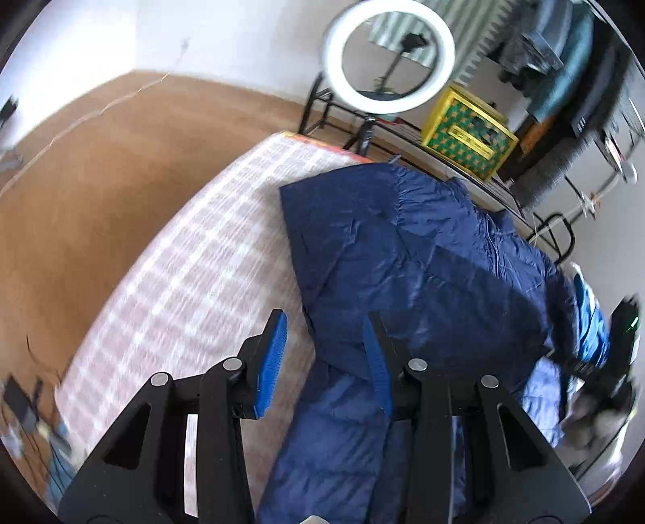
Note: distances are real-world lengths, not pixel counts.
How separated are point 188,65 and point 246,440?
2064 millimetres

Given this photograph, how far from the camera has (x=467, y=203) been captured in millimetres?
465

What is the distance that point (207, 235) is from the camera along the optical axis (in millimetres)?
292

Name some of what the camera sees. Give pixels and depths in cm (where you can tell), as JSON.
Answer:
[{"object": "large navy quilted jacket", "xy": [423, 262], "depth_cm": 31.7}, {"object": "stand", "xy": [389, 60]}, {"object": "pink checked cover", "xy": [193, 274], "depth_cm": 25.6}, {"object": "yellow-green crate", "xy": [467, 129], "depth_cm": 73.1}, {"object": "bright blue garment", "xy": [592, 322]}, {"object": "clothes rack", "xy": [564, 80]}]

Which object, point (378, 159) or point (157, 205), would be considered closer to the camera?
point (157, 205)

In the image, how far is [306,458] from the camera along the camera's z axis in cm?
15.0

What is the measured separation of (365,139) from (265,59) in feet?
3.961

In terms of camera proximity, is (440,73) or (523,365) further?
(440,73)

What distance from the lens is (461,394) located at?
65 mm

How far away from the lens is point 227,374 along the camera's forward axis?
2.61 inches

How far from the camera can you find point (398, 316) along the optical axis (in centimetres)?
26.2

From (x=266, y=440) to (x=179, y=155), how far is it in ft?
3.169

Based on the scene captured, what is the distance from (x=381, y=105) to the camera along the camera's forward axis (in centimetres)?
40.8

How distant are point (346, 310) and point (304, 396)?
0.319ft

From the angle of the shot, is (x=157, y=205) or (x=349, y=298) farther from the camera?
(x=157, y=205)

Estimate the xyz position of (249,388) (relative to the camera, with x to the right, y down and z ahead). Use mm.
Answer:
(-22, 40, 65)

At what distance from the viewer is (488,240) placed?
0.432 m

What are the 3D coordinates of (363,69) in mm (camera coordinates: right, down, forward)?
(198, -907, 959)
